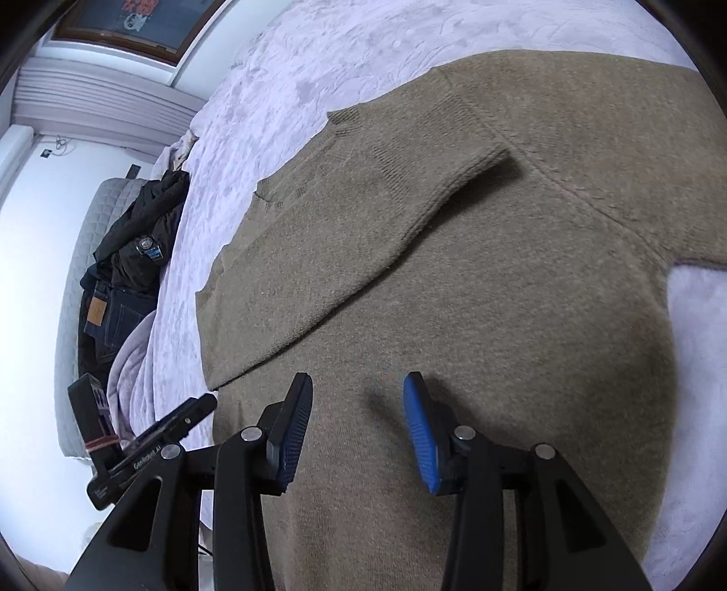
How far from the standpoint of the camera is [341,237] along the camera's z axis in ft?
0.633

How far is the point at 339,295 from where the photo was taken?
0.599ft

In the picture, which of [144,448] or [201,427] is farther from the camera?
[201,427]

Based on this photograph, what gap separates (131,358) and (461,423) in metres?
0.999

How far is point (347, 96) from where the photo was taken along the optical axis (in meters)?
0.215

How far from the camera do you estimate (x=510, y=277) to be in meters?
0.111

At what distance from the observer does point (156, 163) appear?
1.026 meters

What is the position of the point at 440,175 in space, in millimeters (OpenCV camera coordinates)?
(48, -77, 141)

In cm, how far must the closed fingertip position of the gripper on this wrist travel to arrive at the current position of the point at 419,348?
3.6

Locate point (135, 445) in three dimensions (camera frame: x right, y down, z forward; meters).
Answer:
(-0.195, 0.118, 0.167)

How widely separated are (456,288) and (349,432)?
103mm

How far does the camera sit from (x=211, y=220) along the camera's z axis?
0.424 metres

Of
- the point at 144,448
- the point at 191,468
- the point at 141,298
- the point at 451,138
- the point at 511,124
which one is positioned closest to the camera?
the point at 191,468

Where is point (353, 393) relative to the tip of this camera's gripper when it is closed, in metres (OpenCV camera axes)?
(-0.003, 0.012, 0.031)

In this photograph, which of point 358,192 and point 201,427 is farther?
point 201,427

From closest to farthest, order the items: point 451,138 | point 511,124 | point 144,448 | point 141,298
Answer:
point 511,124, point 451,138, point 144,448, point 141,298

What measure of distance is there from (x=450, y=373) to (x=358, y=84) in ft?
0.872

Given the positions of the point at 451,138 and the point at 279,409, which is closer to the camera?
the point at 279,409

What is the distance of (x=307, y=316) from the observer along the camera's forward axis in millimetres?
200

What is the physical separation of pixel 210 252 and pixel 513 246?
43.7 cm

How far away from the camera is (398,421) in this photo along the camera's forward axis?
137 mm

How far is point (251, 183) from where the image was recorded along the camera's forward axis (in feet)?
1.092

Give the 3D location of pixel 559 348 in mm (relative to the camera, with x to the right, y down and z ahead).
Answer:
(82, 15, 91)

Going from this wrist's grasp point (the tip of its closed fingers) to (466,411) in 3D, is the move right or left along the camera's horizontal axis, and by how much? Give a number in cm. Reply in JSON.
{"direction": "right", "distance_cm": 4.8}

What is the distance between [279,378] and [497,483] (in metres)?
0.188

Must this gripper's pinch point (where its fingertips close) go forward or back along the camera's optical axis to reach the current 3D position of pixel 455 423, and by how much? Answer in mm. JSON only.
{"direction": "back", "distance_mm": 44}

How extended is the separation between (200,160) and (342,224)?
0.736 m
